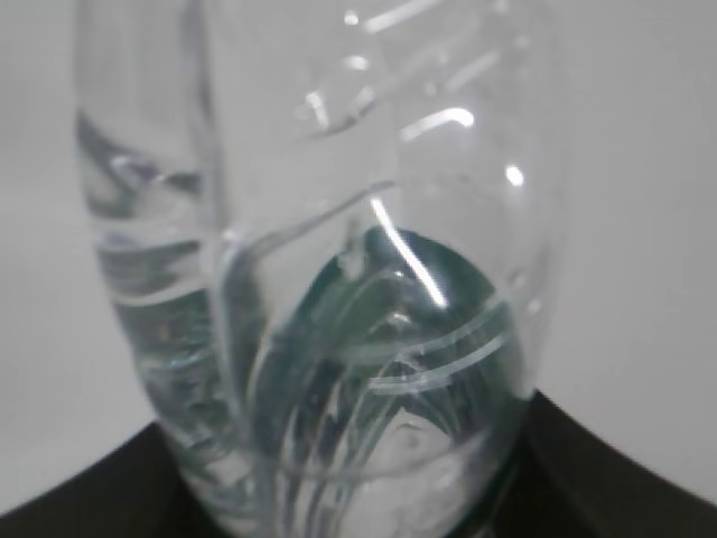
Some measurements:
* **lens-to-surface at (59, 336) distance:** 28cm
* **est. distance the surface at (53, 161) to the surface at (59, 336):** 9cm
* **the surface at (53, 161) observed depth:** 27cm
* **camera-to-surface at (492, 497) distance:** 10cm
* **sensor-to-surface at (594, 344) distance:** 41cm
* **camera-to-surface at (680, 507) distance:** 6cm
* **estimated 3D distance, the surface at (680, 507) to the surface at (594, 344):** 37cm
